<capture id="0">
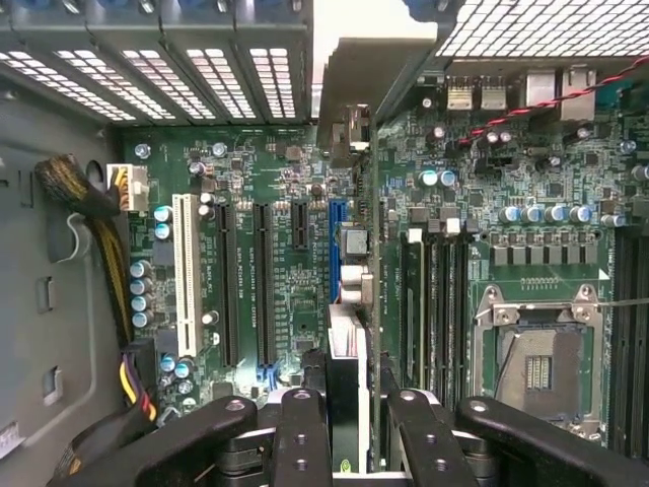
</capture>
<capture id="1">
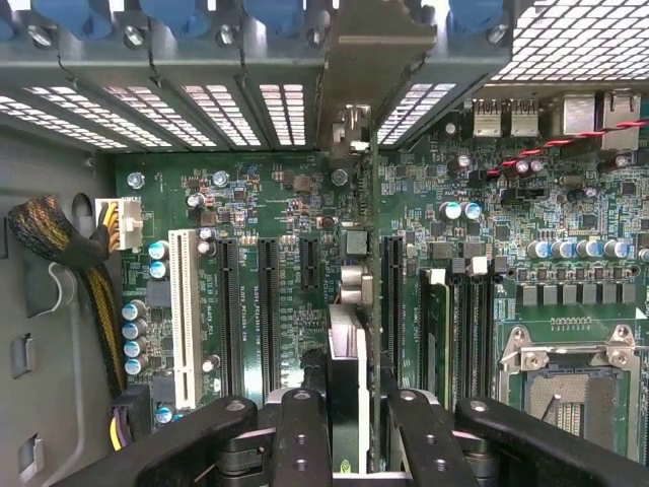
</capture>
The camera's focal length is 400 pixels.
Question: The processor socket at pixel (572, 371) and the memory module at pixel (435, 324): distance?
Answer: The estimated distance from the memory module at pixel (435, 324) to the processor socket at pixel (572, 371) is 8.5 centimeters.

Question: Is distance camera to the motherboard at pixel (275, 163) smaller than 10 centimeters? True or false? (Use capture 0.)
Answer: false

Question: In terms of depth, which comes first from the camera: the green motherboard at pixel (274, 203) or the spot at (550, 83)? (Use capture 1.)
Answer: Checking the green motherboard at pixel (274, 203) against the spot at (550, 83), the one with less depth is the spot at (550, 83).

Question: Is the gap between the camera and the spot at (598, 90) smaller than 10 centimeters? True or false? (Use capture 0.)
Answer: false

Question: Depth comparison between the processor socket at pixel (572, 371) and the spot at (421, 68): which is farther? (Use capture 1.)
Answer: Between the processor socket at pixel (572, 371) and the spot at (421, 68), the object deeper in the scene is the processor socket at pixel (572, 371).

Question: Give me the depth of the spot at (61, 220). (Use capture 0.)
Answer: The image puts the spot at (61, 220) at a depth of 17.1 centimeters.

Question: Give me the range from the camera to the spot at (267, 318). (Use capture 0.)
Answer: From the lens, the spot at (267, 318) is about 22.0 centimeters away.

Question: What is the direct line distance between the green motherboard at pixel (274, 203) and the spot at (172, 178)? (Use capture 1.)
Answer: The green motherboard at pixel (274, 203) and the spot at (172, 178) are 5.1 centimeters apart.

